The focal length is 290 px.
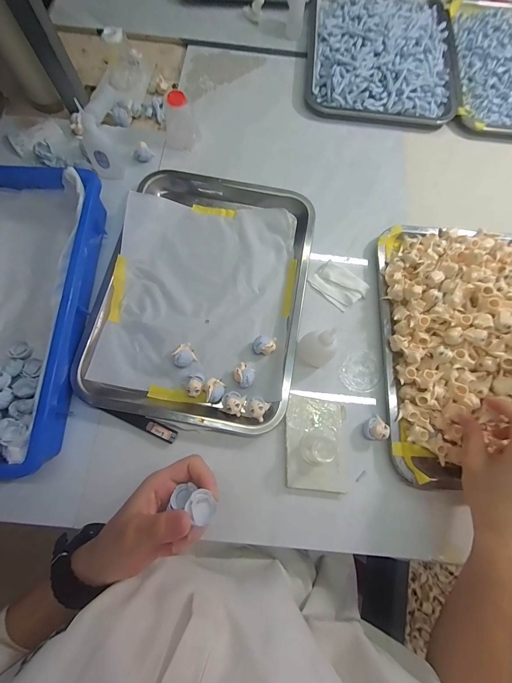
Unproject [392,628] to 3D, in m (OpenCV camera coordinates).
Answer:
(0.199, 0.418, 0.415)

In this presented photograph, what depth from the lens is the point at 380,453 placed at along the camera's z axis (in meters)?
0.344

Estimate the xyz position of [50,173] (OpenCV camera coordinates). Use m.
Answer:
(-0.268, -0.218, 0.371)

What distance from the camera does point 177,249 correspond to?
407 mm

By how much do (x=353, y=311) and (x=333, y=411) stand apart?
14.2cm

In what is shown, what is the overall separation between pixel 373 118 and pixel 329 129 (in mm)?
75

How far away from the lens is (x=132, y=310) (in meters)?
0.377

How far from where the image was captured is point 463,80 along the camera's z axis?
1.706ft

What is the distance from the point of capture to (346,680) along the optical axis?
25.0 centimetres

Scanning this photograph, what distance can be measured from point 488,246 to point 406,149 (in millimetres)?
219

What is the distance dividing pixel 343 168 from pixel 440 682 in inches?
25.21

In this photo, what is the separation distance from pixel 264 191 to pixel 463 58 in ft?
1.579

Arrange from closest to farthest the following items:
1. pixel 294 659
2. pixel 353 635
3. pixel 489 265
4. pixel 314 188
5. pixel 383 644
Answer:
pixel 294 659
pixel 353 635
pixel 383 644
pixel 489 265
pixel 314 188

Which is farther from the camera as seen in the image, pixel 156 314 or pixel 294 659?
pixel 156 314

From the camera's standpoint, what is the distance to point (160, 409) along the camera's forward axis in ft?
1.122

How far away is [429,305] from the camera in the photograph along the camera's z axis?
35.7 cm

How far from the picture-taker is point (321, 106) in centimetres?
49.7

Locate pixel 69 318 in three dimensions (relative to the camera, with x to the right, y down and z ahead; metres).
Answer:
(-0.210, -0.026, 0.321)

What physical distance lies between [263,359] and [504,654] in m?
0.344

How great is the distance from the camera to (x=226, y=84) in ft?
1.705

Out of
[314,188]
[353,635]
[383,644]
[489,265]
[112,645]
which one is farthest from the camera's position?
[314,188]

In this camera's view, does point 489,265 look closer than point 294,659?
No

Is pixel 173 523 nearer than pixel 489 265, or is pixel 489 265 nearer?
pixel 173 523
